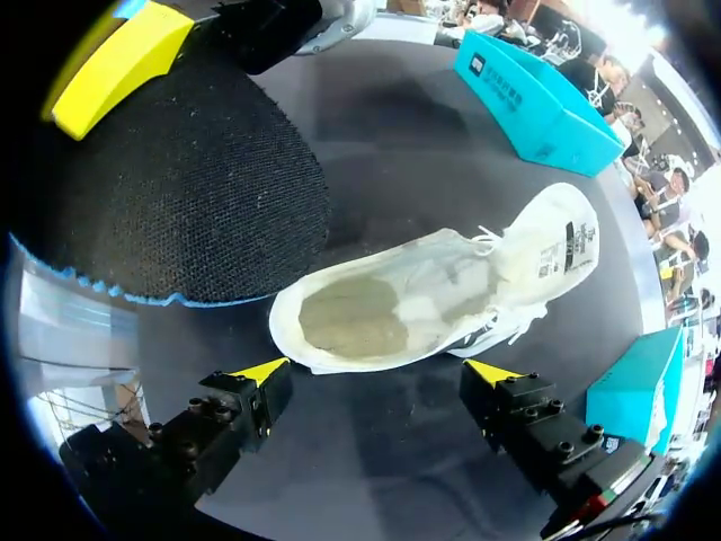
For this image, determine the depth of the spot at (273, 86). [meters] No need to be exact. Somewhere near 0.34 m.
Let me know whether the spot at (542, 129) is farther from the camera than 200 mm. yes
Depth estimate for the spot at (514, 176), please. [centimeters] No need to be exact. The camera is 32 cm from the spot at (514, 176).
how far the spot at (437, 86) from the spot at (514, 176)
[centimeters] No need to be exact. 27 cm
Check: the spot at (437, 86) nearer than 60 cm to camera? yes
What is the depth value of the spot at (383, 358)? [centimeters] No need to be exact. It's roughly 15 cm from the lens.
